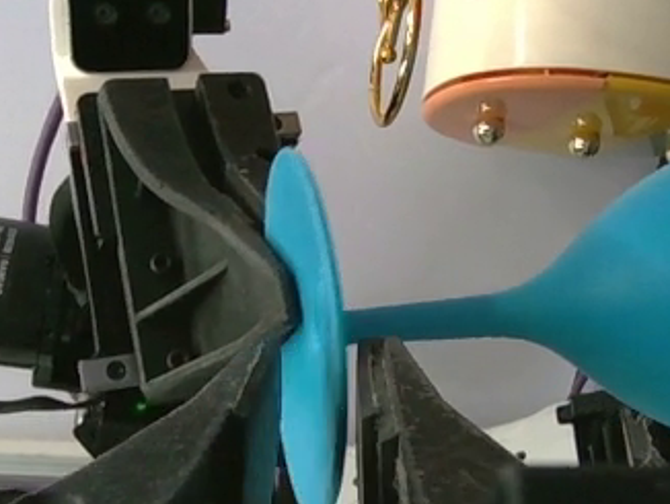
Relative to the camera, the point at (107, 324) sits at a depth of 25 cm.
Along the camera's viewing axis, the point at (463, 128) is 60 cm out.
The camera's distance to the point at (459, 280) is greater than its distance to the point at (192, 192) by 59 cm.
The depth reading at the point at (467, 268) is 80 cm.
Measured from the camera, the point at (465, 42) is 51 cm away.
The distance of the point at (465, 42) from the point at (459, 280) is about 34 cm.
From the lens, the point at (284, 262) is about 18 cm away.
